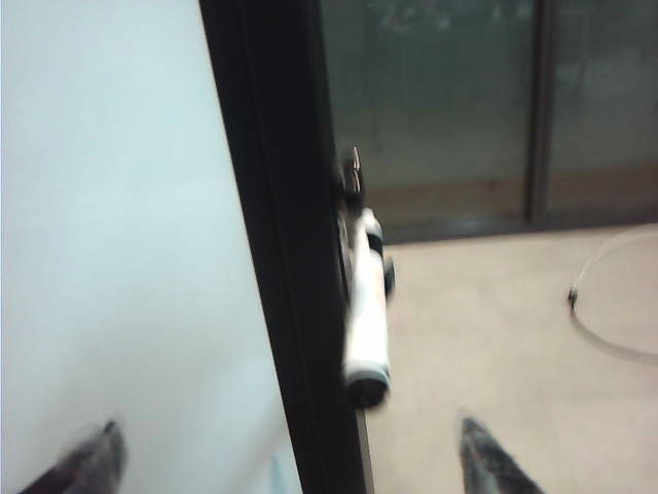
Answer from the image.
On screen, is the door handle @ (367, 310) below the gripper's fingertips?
no

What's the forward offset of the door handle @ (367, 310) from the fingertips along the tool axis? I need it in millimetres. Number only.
78

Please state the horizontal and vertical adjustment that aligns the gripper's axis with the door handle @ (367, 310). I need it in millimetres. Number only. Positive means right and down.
(+20, +33)

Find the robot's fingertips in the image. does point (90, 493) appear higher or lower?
lower

